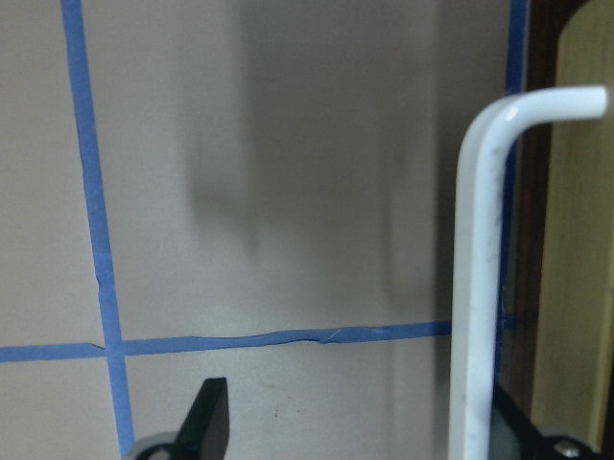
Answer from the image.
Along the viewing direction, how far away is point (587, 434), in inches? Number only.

6.0

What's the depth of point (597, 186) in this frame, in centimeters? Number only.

14.7

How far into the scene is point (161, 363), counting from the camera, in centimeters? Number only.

27.7

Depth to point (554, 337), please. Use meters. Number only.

0.171

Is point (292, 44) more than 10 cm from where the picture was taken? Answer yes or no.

Yes.

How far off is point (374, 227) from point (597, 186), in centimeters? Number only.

13.7

